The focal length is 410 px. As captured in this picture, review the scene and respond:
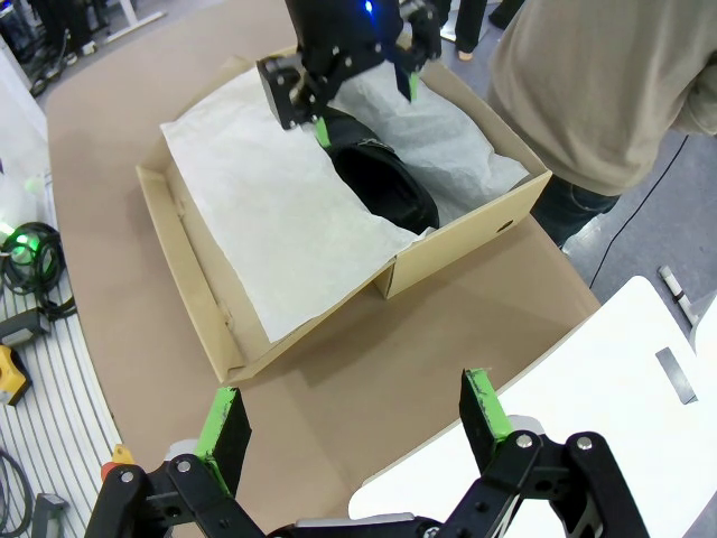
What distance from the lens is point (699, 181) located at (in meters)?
1.180

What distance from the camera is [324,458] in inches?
15.33

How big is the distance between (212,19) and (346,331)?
2.556 feet

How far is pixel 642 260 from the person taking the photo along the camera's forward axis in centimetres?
109.9

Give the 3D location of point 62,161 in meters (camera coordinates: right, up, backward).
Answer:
(-0.575, 0.238, -0.643)

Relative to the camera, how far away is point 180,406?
0.433 meters

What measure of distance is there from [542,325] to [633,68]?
324 millimetres

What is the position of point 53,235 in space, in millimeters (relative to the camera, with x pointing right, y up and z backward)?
(-615, 94, -680)

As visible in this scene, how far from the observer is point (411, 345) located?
0.429 meters

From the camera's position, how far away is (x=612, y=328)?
0.981 ft

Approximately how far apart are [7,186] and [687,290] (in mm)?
1914

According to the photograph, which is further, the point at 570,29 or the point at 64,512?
the point at 64,512

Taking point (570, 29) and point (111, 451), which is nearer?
point (570, 29)

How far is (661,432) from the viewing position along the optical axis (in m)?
0.297

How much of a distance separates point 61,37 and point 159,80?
2.661 metres

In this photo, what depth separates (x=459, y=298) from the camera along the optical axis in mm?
447

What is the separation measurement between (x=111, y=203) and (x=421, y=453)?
592 mm

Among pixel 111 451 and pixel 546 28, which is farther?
pixel 111 451

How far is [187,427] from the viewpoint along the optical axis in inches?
16.54

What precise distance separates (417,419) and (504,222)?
236 millimetres

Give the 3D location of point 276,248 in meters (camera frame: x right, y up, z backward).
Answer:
(-0.077, 0.034, -0.410)
